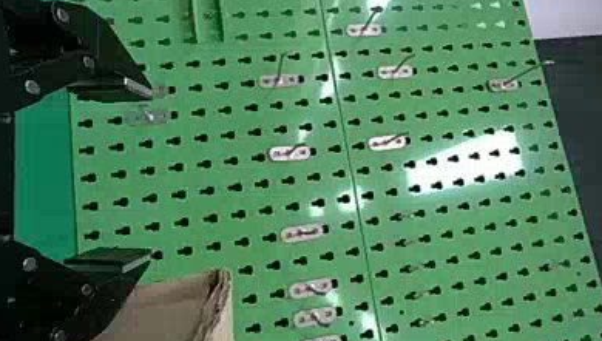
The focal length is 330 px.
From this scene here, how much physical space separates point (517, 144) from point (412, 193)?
0.287 metres

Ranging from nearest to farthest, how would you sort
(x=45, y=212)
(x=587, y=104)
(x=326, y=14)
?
(x=45, y=212) → (x=326, y=14) → (x=587, y=104)

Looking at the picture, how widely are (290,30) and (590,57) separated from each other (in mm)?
823

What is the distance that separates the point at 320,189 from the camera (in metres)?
0.664

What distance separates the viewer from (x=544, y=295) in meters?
0.706

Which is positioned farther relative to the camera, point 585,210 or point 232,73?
point 585,210

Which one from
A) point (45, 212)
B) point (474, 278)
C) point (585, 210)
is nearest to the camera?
point (45, 212)

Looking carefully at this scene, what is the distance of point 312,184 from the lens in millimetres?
662

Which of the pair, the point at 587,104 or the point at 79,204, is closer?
the point at 79,204

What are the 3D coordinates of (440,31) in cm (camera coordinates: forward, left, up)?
(78.1, -32.3, 32.2)

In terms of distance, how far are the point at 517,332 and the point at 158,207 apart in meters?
0.757

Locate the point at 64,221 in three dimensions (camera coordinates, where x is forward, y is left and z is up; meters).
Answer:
(0.576, 0.421, -0.090)

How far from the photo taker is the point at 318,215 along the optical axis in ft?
2.145

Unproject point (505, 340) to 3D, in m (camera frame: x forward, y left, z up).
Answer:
(0.674, -0.414, -0.344)

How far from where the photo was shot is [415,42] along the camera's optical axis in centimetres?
76.5

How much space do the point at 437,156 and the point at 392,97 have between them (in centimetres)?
15.9

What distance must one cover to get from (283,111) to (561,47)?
2.578 ft

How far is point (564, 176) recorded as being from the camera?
30.16 inches

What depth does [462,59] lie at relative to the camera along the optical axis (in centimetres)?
77.7

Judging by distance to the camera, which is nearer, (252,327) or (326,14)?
(252,327)

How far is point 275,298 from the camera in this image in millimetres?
611

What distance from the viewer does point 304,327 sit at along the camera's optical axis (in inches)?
24.11

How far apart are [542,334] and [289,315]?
531mm
